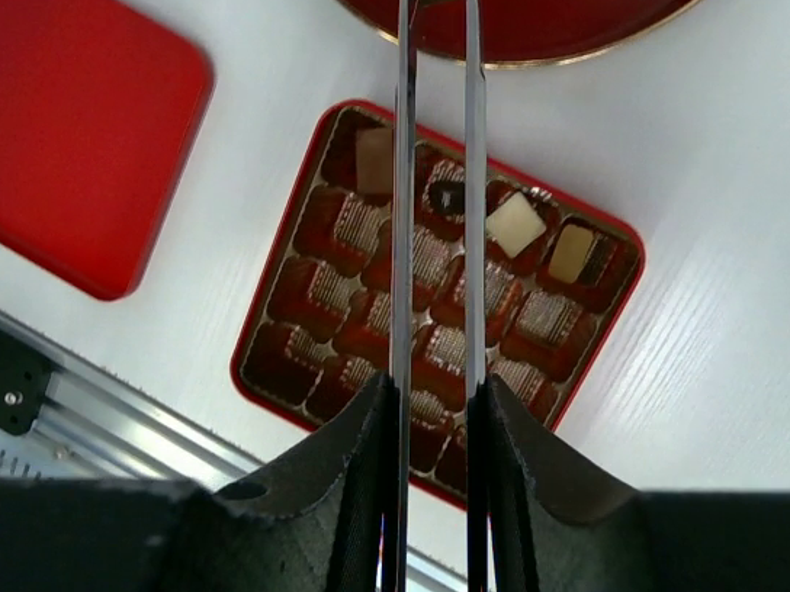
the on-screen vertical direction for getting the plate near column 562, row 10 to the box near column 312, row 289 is down
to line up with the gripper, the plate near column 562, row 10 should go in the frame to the left.
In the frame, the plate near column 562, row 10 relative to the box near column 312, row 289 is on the right.
